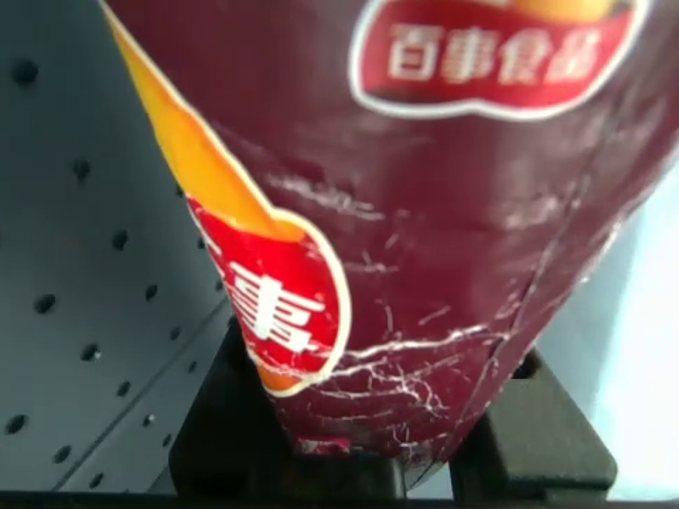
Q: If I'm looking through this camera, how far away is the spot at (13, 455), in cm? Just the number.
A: 11.7
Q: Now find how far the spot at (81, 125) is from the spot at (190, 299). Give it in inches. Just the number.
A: 3.0
